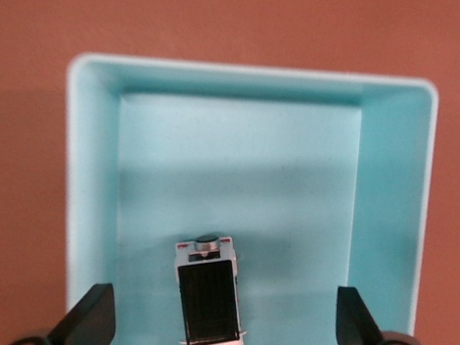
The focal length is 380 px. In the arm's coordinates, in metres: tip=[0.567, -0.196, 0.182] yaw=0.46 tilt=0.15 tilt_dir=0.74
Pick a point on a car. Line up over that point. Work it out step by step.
Car: at (207, 270)
Where the gripper would land: (211, 210)
Offset right in the picture ~ -0.007 m
Offset up in the picture ~ -0.039 m
Picture right, in the arm's axes = (cos(yaw), sin(yaw)) = (cos(0.46), sin(0.46)) = (0.896, 0.444)
Picture up, in the arm's axes = (-sin(yaw), cos(yaw)) = (-0.444, 0.896)
Move = offset right * picture right + offset up * picture up = -0.007 * (0.896, 0.444) + (-0.039) * (-0.444, 0.896) = (0.011, -0.038) m
Target = tip + move = (0.567, -0.196) + (0.011, -0.038) = (0.578, -0.234) m
Length of the move = sqrt(0.011**2 + (-0.038)**2) = 0.040 m
Lined up already (within 0.02 m)? 0.040 >= 0.02, so no
